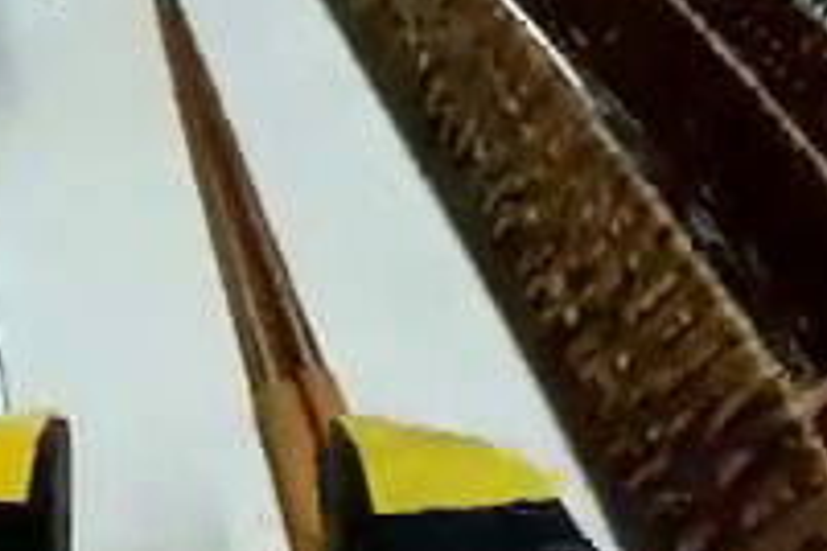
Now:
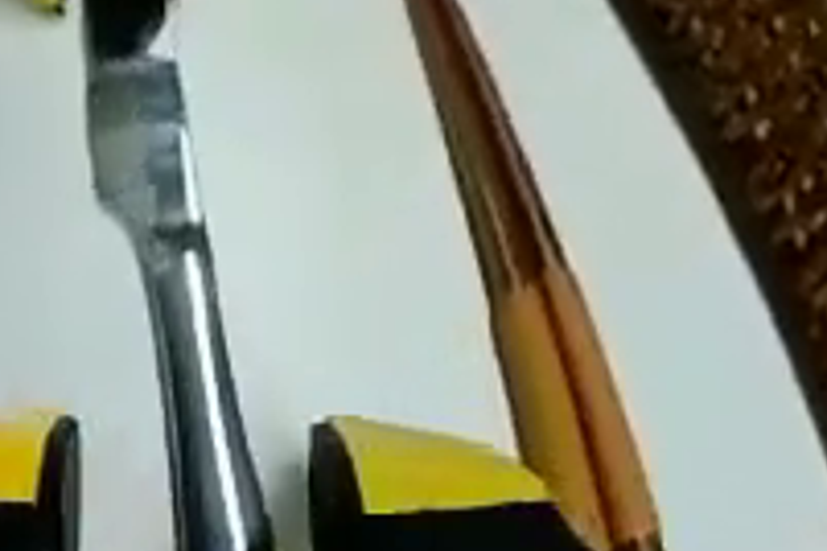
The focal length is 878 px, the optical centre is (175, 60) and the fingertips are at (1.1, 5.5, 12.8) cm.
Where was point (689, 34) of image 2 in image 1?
[458, 137]
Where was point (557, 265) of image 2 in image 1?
[313, 362]
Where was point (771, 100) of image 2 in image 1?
[535, 192]
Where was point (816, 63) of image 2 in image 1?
[572, 157]
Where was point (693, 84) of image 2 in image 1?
[463, 183]
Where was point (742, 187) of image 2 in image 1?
[512, 274]
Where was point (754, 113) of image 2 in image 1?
[523, 202]
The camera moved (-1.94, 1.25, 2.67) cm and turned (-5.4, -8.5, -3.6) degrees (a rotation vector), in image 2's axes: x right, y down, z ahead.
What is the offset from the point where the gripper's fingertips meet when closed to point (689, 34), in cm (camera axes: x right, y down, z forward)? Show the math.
In image 1: (458, 137)
Lens distortion: too large to triangulate
Depth ≈ 20.2 cm
Right of the camera ≈ 13.5 cm
Down from the camera ≈ -0.7 cm
Offset = (right, down, depth) − fingertips = (13.5, -0.7, 20.2) − (1.1, 5.5, 12.8) = (12.4, -6.2, 7.4) cm
If I closed now, would that point be between the fingertips? no
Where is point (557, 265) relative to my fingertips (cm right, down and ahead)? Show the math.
In image 1: (313, 362)
Lens distortion: too large to triangulate
Depth ≈ 15.5 cm
Right of the camera ≈ 7.4 cm
Down from the camera ≈ 4.0 cm
Offset = (right, down, depth) − fingertips = (7.4, 4.0, 15.5) − (1.1, 5.5, 12.8) = (6.3, -1.5, 2.7) cm
If I closed now, would that point be between the fingertips? no
